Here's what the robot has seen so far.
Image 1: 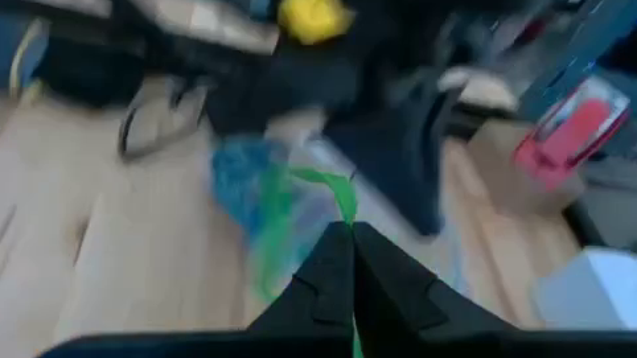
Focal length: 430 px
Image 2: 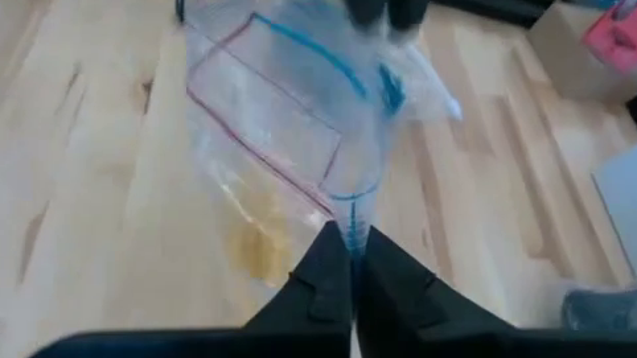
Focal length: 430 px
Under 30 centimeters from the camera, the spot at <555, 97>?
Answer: No.
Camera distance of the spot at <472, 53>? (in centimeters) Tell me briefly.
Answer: The camera is 48 centimeters from the spot at <472, 53>.
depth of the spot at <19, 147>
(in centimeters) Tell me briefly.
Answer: Close to 27 centimeters.
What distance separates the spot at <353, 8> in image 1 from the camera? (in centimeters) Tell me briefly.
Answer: It's roughly 18 centimeters from the lens.
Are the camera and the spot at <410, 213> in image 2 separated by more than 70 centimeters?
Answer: No.
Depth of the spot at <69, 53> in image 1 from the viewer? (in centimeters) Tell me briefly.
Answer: Estimated at 39 centimeters.
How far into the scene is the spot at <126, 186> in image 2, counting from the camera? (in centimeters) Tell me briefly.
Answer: That's 28 centimeters.
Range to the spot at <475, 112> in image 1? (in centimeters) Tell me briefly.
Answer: The depth is 61 centimeters.
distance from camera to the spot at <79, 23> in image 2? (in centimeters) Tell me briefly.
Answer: Its depth is about 33 centimeters.
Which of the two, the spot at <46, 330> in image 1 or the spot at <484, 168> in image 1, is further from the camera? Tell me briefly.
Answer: It would be the spot at <484, 168> in image 1.
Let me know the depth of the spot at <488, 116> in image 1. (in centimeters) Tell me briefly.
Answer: 62 centimeters, roughly.
